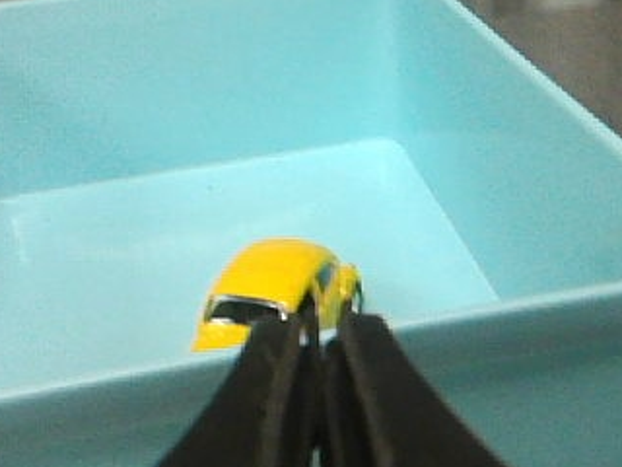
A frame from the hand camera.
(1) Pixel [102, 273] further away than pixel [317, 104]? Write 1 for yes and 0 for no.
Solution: 0
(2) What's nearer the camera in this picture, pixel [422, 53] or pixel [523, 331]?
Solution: In the depth comparison of pixel [422, 53] and pixel [523, 331], the closer one is pixel [523, 331].
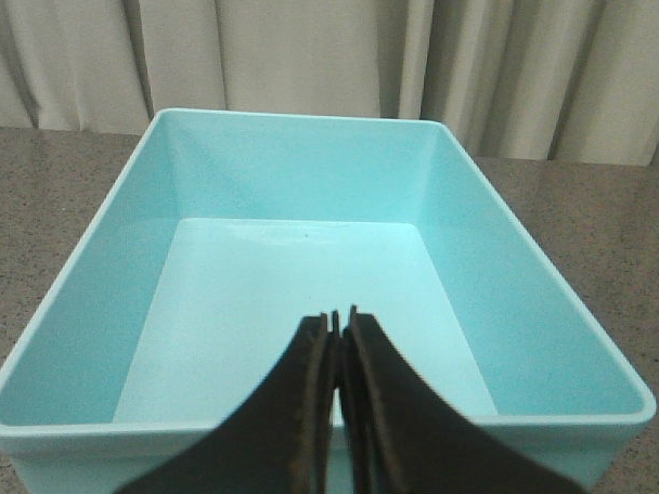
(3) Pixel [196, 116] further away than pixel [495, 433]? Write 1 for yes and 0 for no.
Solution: 1
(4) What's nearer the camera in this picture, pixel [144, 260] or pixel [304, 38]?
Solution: In the depth comparison of pixel [144, 260] and pixel [304, 38], the closer one is pixel [144, 260].
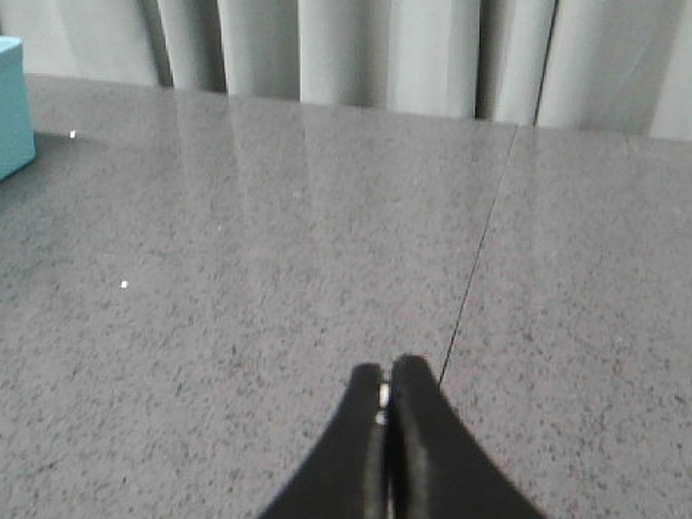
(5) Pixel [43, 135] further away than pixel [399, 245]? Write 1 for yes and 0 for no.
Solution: 1
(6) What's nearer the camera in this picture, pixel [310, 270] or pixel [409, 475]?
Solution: In the depth comparison of pixel [310, 270] and pixel [409, 475], the closer one is pixel [409, 475].
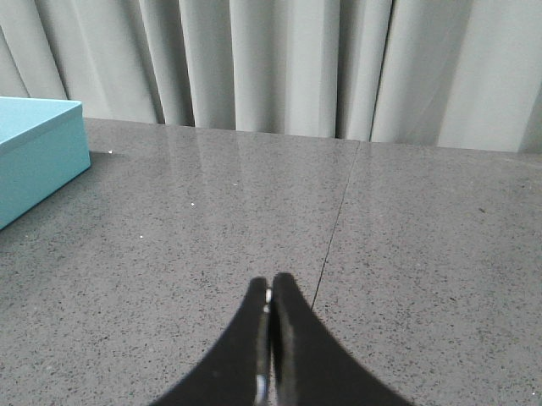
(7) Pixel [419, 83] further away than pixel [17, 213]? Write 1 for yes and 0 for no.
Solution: 1
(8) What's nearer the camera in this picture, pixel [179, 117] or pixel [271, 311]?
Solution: In the depth comparison of pixel [179, 117] and pixel [271, 311], the closer one is pixel [271, 311].
